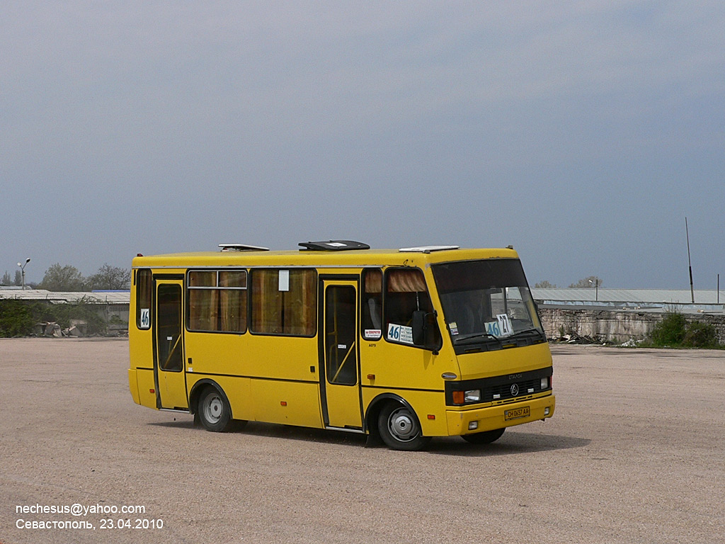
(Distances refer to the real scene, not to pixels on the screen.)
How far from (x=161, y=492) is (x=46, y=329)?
47.8m

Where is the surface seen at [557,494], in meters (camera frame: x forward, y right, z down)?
(8.92, 1.88, 2.14)

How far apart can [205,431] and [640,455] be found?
261 inches

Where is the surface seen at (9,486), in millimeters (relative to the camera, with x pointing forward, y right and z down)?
(9758, -3711, 2252)

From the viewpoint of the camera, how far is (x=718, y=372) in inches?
1008

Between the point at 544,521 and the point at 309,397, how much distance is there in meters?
5.54

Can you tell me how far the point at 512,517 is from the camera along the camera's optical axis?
8000 mm

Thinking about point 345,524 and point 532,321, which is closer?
point 345,524

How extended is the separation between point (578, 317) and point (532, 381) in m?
32.4

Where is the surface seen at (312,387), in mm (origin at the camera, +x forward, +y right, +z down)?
(12828, -690, 1590)

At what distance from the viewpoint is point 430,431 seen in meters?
11.5

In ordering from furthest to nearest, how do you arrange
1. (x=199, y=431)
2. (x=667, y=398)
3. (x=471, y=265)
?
(x=667, y=398)
(x=199, y=431)
(x=471, y=265)

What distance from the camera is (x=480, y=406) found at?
11391mm

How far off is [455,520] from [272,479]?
2736 mm

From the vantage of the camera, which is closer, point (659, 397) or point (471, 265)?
point (471, 265)

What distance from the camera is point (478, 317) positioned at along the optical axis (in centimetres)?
1177

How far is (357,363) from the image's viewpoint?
1233 centimetres

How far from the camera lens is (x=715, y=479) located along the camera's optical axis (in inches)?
383

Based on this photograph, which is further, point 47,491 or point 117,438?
point 117,438

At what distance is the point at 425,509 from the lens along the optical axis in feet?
27.5

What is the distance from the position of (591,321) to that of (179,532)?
122ft

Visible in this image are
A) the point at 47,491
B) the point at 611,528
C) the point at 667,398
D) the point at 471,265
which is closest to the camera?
the point at 611,528

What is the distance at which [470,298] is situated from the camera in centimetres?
1180
